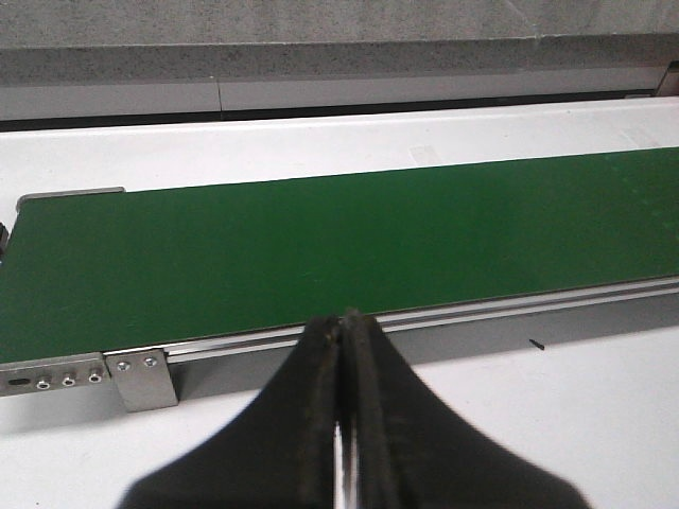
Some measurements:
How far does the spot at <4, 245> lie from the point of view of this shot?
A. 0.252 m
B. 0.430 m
B
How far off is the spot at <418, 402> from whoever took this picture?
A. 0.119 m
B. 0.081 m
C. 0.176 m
B
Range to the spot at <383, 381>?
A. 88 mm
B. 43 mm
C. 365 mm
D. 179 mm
A
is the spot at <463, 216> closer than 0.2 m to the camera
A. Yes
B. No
B
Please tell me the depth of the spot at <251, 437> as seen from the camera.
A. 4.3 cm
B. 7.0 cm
B
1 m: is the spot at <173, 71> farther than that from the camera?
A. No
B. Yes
A
